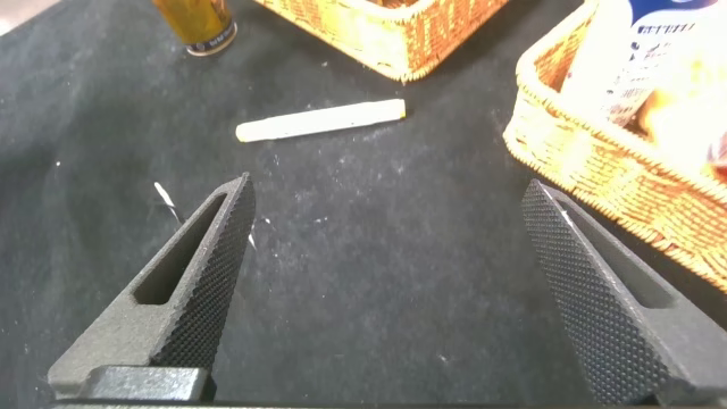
Let me know the depth of the marker at 320,119. (in metres) Round it.

0.33

Let me know the depth of the spot at 255,265. (in metres) Round it.

0.28

Let me know the depth of the spot at 503,119. (in metres) Round it.

0.30

